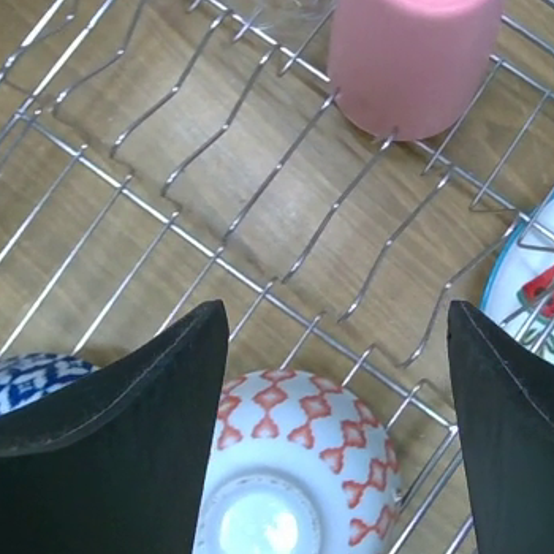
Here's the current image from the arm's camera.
Q1. If the camera had to face away from the blue-lined patterned bowl at (16, 382), which way would it rotate, right or left?
A) right B) left
A1. A

Q2. If you read the photo like a line of English text, does the dish rack at (146, 160) come before or after the middle?
A) after B) before
A2. B

Q3. Which way should the camera pan to push the dish rack at (146, 160) out of the frame as quickly as possible: left or right?
A) left B) right
A3. B

